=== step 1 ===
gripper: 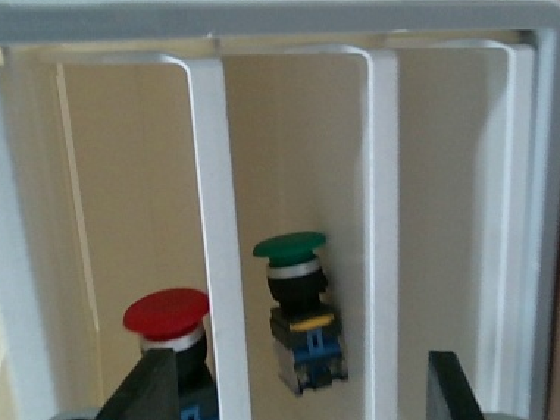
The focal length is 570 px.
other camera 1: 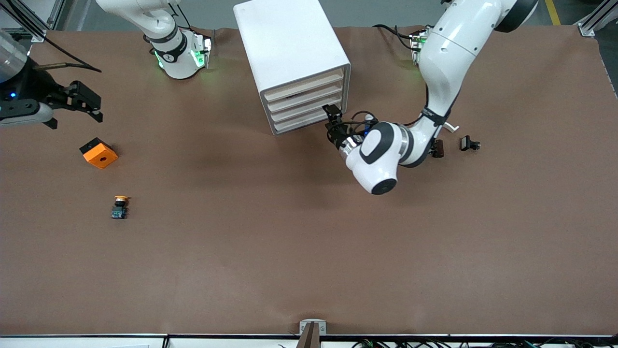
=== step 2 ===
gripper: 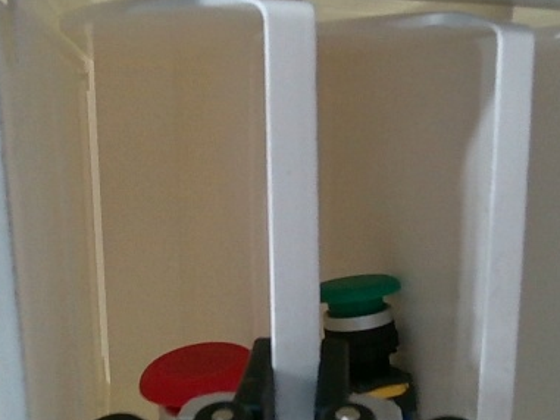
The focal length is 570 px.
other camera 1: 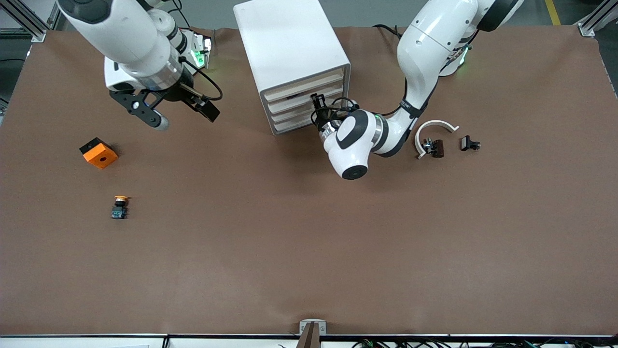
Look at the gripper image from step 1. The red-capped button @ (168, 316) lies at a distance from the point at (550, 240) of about 18.1cm.
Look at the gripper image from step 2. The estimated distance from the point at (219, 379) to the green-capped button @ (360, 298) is 6.1cm.
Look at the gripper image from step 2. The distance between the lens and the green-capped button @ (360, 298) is 22.6cm.
